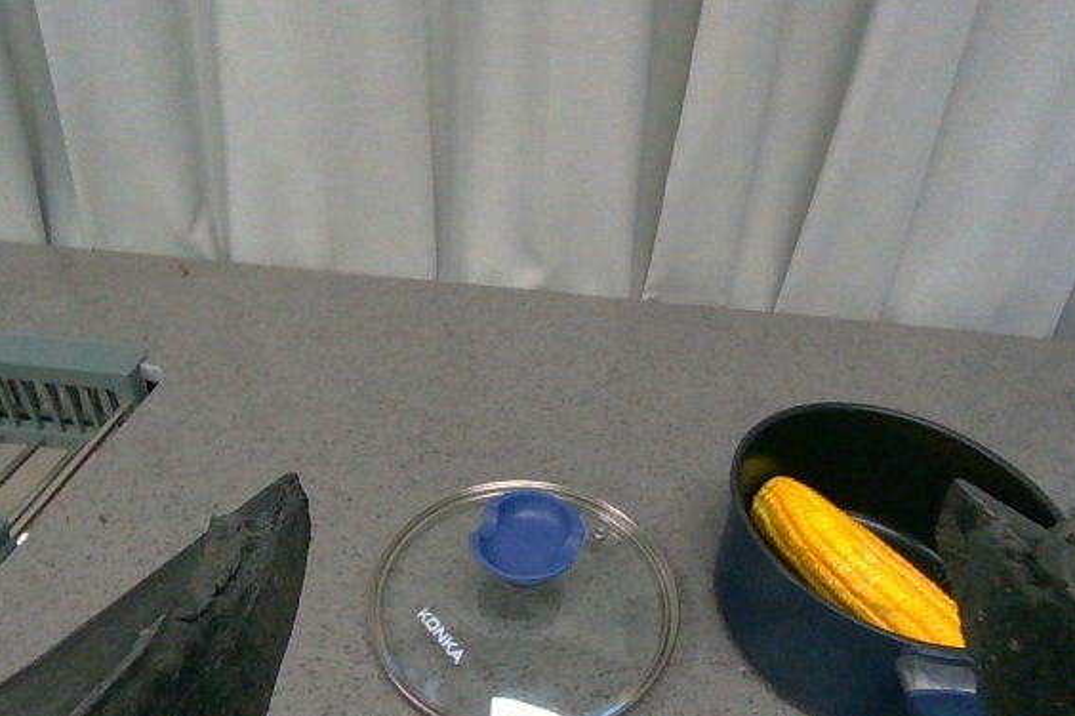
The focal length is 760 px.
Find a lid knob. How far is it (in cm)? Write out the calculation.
Location: (528, 537)
Endpoints: (484, 513), (573, 562)
Apparent span = sqrt((573 - 484)**2 + (562 - 513)**2) = 102 px
True span ~ 5.5 cm
Distance from the camera = focal length * true span / apparent span = 760 * 5.5 / 102 = 41.0 cm
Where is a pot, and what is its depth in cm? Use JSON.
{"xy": [887, 463], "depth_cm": 46.0}
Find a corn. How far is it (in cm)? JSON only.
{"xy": [837, 556], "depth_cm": 38.1}
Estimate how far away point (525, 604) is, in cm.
42.2
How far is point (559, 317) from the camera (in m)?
0.691
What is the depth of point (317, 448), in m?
0.523
